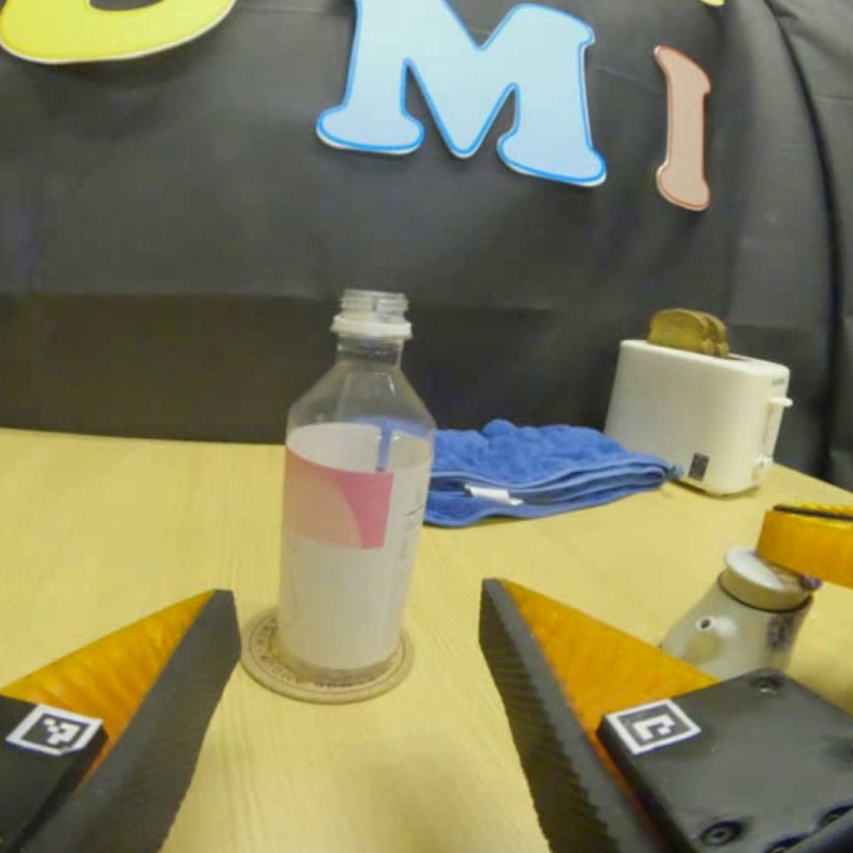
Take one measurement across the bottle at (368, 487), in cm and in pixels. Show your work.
Real size ≈ 5.9 cm
Edge pixels: (284, 482), (425, 492)
Size in the image = √((425 − 284)² + (492 − 482)²) = 141 px
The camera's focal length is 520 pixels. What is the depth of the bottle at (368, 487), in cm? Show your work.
Distance = focal length × real size / size in the image = 520 × 5.9 / 141 = 21.8 cm
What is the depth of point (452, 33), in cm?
52.8
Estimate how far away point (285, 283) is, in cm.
55.6
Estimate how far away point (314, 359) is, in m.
0.582
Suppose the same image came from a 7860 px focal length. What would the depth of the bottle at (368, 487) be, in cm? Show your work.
Distance = focal length × real size / size in the image = 7860 × 5.9 / 141 = 328.9 cm
